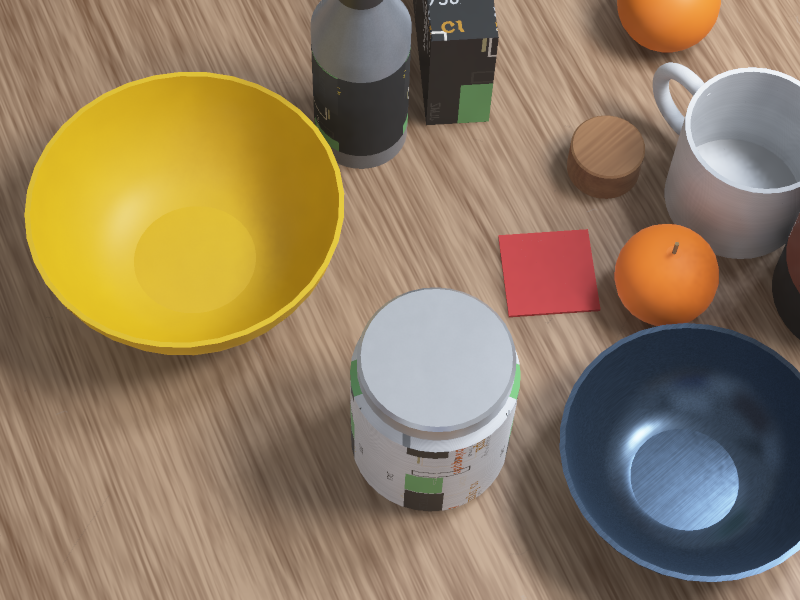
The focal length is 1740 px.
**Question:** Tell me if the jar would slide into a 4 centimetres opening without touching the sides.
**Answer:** No

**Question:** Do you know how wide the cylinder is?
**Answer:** Approximately 4.4 centimetres

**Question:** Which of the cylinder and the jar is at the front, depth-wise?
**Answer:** The jar

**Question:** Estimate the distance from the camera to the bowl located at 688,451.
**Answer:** Approximately 98.8 centimetres

